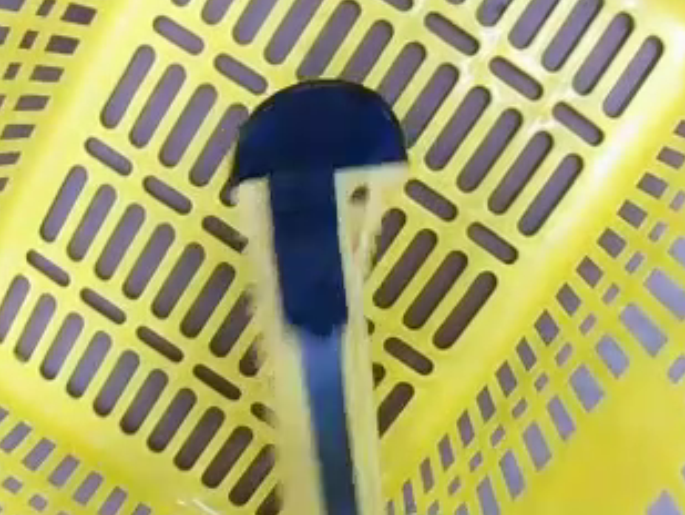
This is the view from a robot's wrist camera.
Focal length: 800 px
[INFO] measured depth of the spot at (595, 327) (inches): 9.6
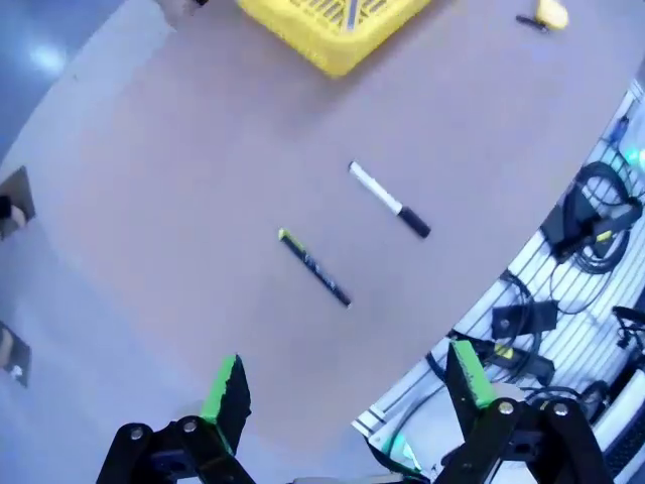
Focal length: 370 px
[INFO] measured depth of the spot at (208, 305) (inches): 18.7
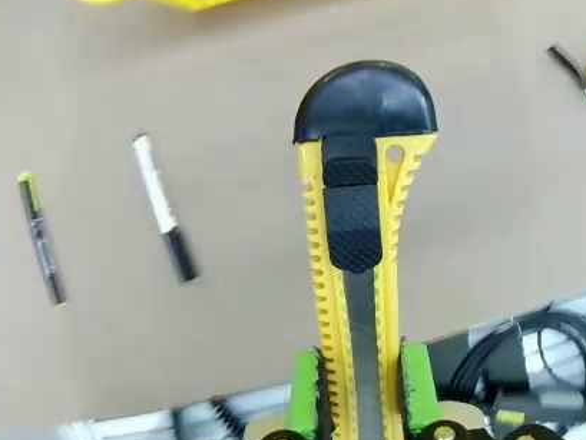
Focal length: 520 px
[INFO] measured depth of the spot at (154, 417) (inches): 25.3
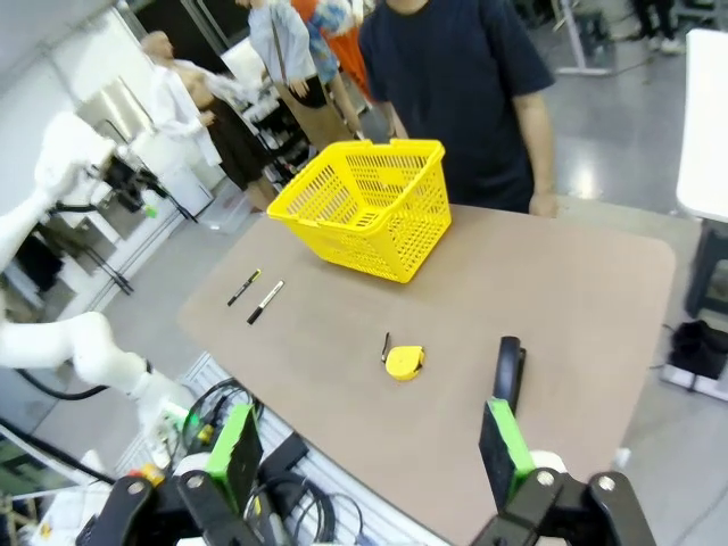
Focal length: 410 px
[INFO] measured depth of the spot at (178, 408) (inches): 40.0
